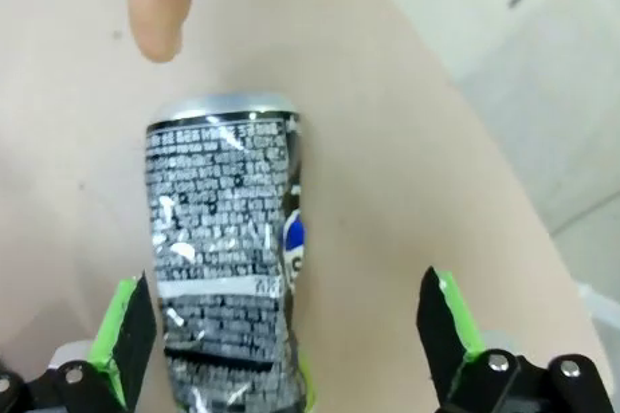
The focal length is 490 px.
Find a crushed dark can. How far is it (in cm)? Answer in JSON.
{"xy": [222, 255], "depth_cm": 13.8}
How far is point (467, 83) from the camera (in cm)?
104.9
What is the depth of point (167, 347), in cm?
15.2
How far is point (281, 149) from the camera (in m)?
0.143
